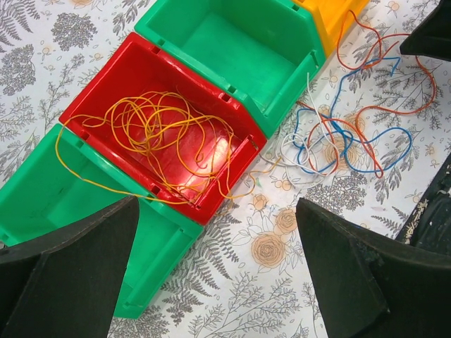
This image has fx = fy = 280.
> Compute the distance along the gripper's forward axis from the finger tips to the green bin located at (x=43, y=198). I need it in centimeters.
9.0
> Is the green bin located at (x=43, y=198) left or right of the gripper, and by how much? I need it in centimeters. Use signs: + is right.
-19.8
